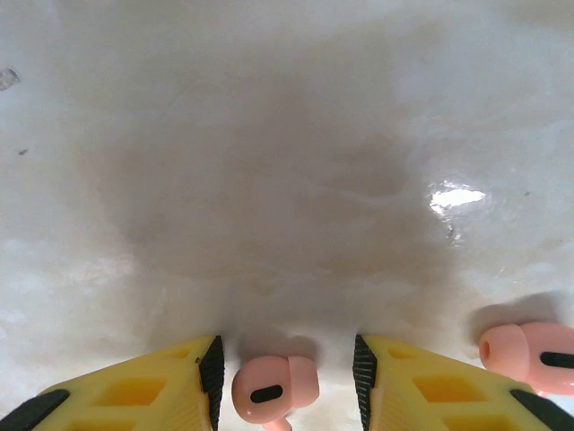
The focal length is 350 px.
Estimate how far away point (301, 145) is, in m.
0.069
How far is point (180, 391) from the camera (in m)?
0.064
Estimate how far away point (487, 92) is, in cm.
6.3
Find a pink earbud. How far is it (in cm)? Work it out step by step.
Location: (272, 385)
Edge pixels: (232, 393), (318, 393)
Size in pixels = 318 - 232 = 86 px
Actual size ≈ 2.2 cm
Distance = focal length × actual size / size in pixels = 350 × 2.2 / 86 = 9.0 cm
